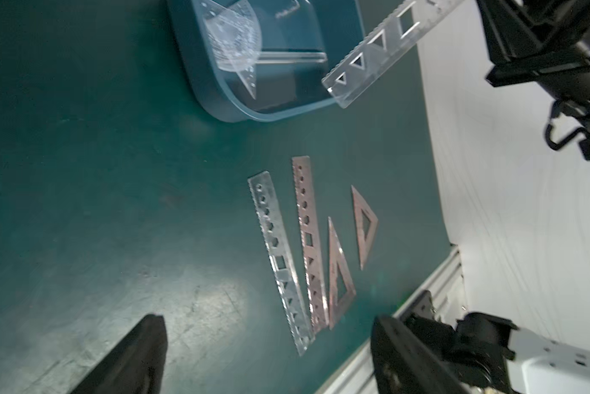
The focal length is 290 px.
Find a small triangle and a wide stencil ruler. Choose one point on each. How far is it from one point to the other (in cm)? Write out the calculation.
Small triangle: pixel (363, 209), depth ~ 44.7 cm
Wide stencil ruler: pixel (261, 186), depth ~ 32.2 cm
Gap in the image plane ~ 16.1 cm
Depth gap = 44.7 - 32.2 = 12.5 cm
Distance = sqrt(gap in the image plane**2 + depth gap**2) = sqrt(16.1**2 + 12.5**2) = 20.4 cm
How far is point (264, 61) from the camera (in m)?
0.34
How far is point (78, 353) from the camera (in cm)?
20.2
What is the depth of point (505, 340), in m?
0.42
